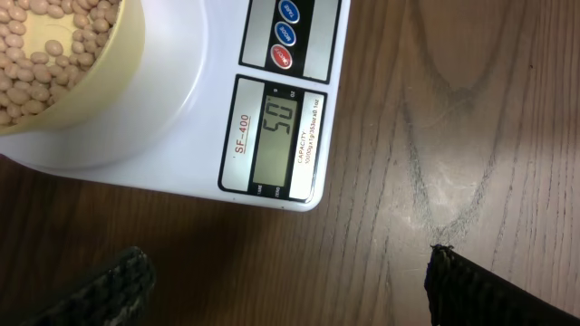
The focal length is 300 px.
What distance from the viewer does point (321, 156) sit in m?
0.179

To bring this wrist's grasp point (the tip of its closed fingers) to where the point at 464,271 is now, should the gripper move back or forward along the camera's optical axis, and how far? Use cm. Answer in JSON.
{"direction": "back", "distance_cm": 1.7}

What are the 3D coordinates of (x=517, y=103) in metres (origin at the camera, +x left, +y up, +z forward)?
(-0.163, 0.043, 0.211)

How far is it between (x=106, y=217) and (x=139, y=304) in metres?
0.116

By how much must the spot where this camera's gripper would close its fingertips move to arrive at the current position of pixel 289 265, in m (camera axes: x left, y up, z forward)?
(0.001, -0.032, 0.094)

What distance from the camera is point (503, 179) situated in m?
0.206

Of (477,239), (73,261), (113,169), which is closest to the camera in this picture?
(113,169)

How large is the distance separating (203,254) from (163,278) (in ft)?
0.092

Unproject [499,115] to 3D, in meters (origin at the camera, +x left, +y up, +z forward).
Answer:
(-0.149, 0.035, 0.209)

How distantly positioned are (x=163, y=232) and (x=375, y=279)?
0.140 metres

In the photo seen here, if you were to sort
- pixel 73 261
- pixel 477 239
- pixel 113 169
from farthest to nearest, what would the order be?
pixel 477 239 → pixel 73 261 → pixel 113 169

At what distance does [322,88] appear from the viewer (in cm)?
18.1

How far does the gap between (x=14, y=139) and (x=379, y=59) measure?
213 mm

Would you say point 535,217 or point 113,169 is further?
point 535,217

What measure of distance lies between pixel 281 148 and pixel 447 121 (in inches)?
4.77

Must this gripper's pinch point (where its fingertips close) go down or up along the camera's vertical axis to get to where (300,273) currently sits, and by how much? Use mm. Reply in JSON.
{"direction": "down", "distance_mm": 38}

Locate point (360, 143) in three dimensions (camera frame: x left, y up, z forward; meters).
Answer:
(-0.046, 0.014, 0.199)

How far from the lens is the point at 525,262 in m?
0.202

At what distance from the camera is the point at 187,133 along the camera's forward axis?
0.163 metres

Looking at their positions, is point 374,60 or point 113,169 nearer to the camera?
point 113,169

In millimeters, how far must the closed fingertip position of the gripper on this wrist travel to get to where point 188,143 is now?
98

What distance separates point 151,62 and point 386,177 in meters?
0.156

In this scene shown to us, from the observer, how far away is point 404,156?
201mm

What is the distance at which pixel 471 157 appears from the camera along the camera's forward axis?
205 millimetres

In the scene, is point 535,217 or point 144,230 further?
point 535,217

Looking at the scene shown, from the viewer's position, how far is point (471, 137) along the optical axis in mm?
206

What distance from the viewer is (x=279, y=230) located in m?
0.191
